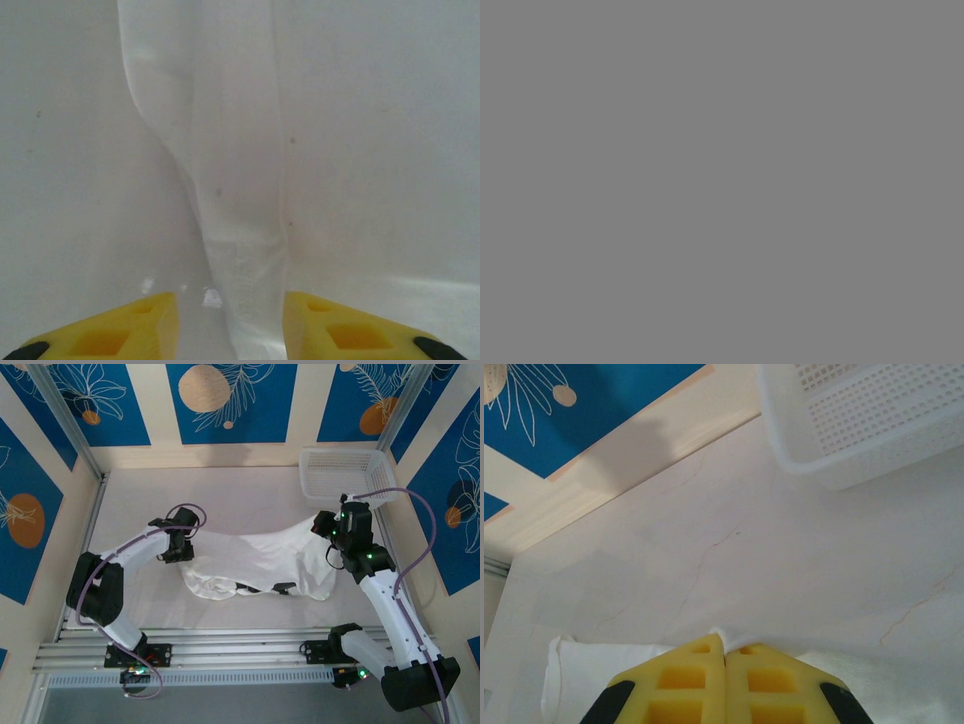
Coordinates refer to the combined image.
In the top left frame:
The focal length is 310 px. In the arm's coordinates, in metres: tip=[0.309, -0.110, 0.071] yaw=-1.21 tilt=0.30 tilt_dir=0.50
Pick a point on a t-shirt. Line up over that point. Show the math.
T-shirt: pixel (241, 224)
Spot straight below the gripper: (234, 249)
Gap right in the picture ≈ 0.003 m
Gap up in the picture ≈ 0.012 m
Picture right, in the arm's axes = (cos(yaw), sin(yaw)) = (cos(-1.21), sin(-1.21)) = (0.353, -0.936)
Picture up, in the arm's axes = (-sin(yaw), cos(yaw)) = (0.936, 0.353)
Move = gap right · picture right + gap up · picture up = 0.003 · (0.353, -0.936) + 0.012 · (0.936, 0.353) = (0.012, 0.001) m
Target = tip + move = (0.309, -0.110) + (0.012, 0.001) = (0.321, -0.109) m
Length of the move = √(0.012² + 0.001²) = 0.012 m
Lined up before the move (within 0.02 m)? 0.012 < 0.02, so yes
